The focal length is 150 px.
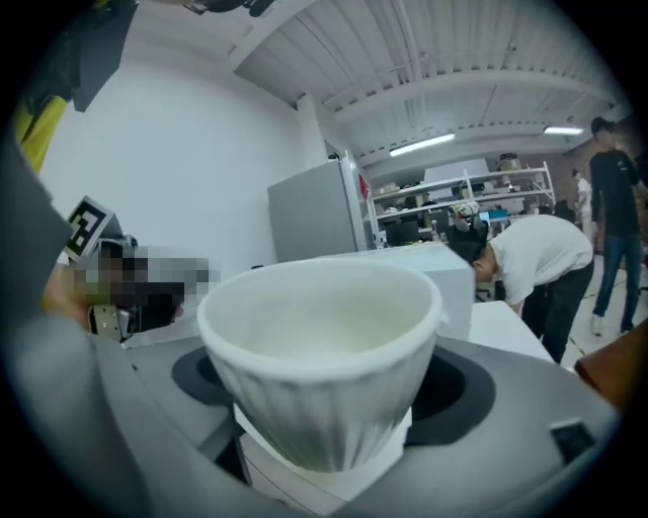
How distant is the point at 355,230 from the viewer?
72.5 centimetres

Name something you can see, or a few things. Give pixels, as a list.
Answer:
- white ribbed cup (319, 370)

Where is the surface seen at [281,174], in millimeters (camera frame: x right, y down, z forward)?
(-367, -711, 1183)

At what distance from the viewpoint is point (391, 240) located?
9.595 ft

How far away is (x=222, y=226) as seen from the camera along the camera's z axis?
0.754 meters

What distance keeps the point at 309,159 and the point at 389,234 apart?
2158mm

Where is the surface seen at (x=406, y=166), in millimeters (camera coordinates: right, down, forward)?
(1866, -2102, 2961)

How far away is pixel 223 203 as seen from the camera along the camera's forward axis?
764 mm

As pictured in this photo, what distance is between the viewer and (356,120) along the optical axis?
6.457 ft

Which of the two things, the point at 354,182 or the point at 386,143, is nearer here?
the point at 354,182

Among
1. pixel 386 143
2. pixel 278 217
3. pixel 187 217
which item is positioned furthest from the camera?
pixel 386 143

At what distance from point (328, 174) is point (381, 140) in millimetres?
2909

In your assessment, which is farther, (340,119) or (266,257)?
(340,119)

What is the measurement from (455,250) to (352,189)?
5.200ft

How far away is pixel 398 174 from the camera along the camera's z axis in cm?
326.1

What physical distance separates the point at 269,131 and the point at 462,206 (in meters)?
2.066

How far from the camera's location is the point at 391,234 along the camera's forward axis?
9.526 feet

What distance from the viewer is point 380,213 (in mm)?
3307
